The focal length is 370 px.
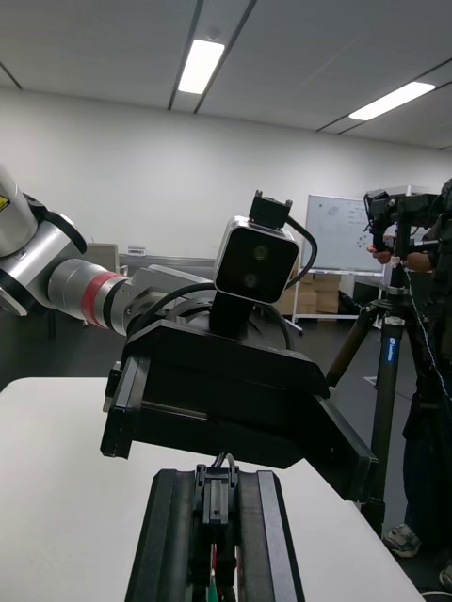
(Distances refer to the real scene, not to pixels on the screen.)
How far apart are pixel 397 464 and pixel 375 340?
2.635 metres

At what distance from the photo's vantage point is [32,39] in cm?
324.3

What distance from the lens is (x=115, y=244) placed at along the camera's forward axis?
15.010 feet

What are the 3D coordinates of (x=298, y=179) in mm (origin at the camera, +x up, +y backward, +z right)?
(1685, -5057, 1058)

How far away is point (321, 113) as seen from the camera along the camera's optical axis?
449.7cm

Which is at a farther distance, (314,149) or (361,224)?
(314,149)

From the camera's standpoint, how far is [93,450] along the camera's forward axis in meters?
0.722

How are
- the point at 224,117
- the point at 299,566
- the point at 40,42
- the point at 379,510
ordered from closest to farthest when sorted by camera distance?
the point at 299,566
the point at 379,510
the point at 40,42
the point at 224,117

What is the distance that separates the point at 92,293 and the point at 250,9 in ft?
10.324

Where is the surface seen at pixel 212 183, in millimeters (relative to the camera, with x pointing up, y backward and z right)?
(1530, -4785, -108)

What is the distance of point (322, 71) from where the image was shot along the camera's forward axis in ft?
11.576

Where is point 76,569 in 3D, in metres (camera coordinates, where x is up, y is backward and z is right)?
(-0.342, -0.466, -0.183)

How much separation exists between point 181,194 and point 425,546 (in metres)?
4.215

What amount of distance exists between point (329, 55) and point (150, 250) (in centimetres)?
279.7

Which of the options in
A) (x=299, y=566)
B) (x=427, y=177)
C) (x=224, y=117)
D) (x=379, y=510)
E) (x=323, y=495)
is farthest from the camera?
(x=427, y=177)

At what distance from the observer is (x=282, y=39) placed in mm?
3054

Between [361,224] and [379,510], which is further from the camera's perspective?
[361,224]

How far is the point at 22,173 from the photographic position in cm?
424.7

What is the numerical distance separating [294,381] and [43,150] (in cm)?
494.0

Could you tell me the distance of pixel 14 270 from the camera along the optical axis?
434 millimetres

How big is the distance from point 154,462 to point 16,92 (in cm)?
495.3

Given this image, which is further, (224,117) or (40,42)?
(224,117)

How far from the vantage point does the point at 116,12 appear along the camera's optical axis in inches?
111.59
